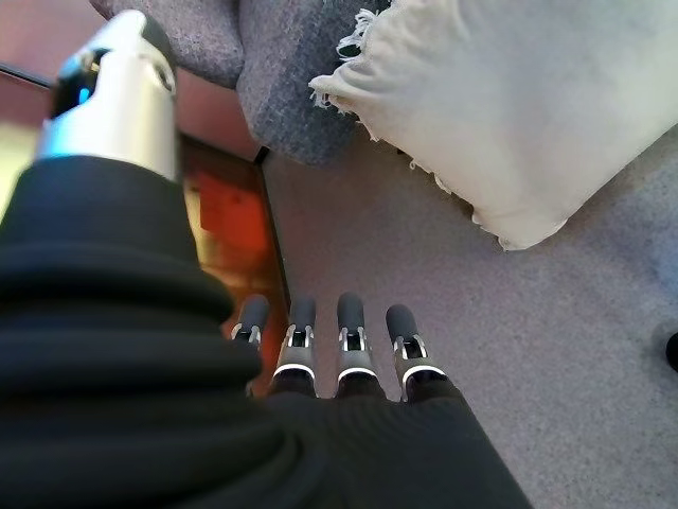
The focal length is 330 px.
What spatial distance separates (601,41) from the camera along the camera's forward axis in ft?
1.15

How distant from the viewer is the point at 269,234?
3.779 feet

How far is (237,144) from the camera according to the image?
1.42 meters

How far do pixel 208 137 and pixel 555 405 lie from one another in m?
1.33

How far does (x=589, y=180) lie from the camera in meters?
0.45

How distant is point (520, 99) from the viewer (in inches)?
15.33

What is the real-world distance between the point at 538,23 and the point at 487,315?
414 mm

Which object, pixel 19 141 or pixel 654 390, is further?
pixel 19 141

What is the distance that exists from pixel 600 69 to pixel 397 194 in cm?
42.2

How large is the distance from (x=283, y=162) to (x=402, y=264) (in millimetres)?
686

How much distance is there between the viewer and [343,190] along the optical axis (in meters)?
0.91

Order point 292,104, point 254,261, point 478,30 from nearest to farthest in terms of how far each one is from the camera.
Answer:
point 478,30
point 292,104
point 254,261

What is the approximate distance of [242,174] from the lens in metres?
1.29

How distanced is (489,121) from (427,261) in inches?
12.51

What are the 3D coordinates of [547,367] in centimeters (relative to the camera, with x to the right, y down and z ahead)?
(33.7, 18.9, 47.9)

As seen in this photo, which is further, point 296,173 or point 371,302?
point 296,173

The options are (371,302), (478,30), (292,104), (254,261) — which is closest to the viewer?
(478,30)

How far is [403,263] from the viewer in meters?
0.71

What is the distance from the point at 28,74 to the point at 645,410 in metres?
1.62

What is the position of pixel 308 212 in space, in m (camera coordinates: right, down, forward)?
(-0.010, -0.070, 1.020)

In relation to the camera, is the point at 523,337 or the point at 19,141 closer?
the point at 523,337

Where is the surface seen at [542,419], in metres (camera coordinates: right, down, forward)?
(0.324, 0.258, 0.470)

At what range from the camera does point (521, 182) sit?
0.47 meters
